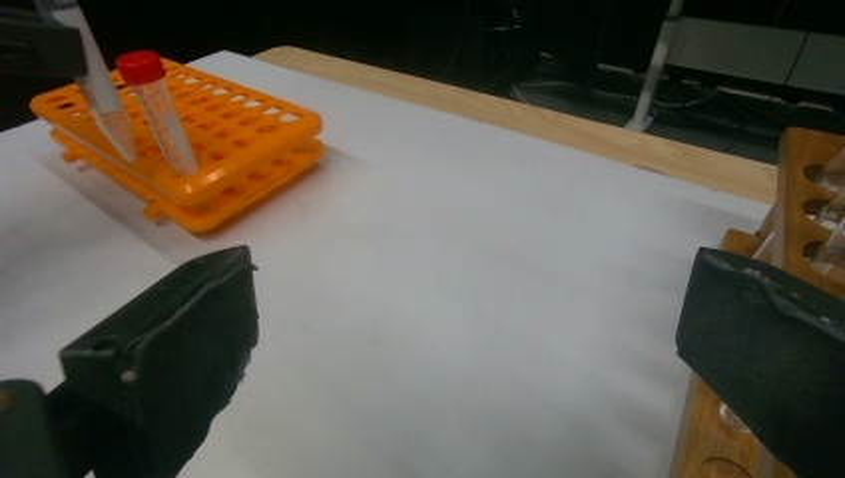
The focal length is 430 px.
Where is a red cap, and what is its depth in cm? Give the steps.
Position in the image: (138, 64)
Endpoints: (135, 52), (145, 82)
Size in pixels = sqrt((145 - 135)^2 + (82 - 52)^2) = 32 px
Actual size: about 1.7 cm
Depth = focal length * actual size / size in pixels = 430 * 1.7 / 32 = 22.8 cm
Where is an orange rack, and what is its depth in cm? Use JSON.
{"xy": [250, 132], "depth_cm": 31.6}
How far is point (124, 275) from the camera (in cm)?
27.8
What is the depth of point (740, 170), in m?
0.372
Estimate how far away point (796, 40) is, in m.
1.226
